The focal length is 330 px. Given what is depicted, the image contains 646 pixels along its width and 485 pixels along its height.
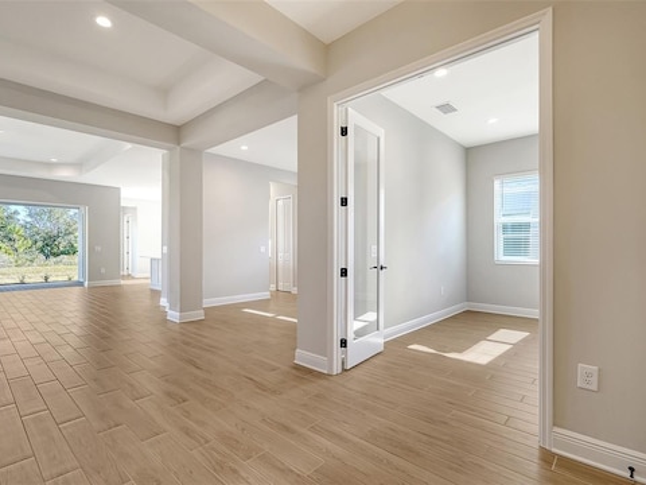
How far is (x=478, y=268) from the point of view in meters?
6.04

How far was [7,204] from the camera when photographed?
8330mm

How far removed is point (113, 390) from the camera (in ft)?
8.35

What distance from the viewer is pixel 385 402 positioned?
2.45m

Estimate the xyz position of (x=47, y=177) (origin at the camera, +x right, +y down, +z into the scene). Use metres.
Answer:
(-6.94, -1.64, 8.06)

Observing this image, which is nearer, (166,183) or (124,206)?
(166,183)

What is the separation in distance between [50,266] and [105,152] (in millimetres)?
5561

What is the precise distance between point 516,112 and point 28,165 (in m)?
10.1

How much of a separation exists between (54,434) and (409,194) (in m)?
4.26

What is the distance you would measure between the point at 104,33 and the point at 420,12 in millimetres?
2814

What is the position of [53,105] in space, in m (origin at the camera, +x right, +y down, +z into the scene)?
(-3.08, -1.55, 3.65)

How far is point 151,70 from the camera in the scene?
147 inches

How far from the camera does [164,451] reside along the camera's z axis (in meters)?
1.79

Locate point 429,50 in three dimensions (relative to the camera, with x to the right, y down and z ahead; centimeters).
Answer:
(75, -135, 235)

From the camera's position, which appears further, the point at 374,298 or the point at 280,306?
the point at 280,306

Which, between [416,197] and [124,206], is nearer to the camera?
[416,197]

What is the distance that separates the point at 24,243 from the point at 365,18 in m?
11.1

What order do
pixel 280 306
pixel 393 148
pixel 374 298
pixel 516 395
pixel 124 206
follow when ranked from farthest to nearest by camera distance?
pixel 124 206 → pixel 280 306 → pixel 393 148 → pixel 374 298 → pixel 516 395

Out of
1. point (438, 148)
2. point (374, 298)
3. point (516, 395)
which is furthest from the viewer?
point (438, 148)

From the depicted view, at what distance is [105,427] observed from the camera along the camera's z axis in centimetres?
201

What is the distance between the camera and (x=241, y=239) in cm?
690

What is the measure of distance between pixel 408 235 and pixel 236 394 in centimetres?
300

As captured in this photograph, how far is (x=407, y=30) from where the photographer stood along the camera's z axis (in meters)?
2.48
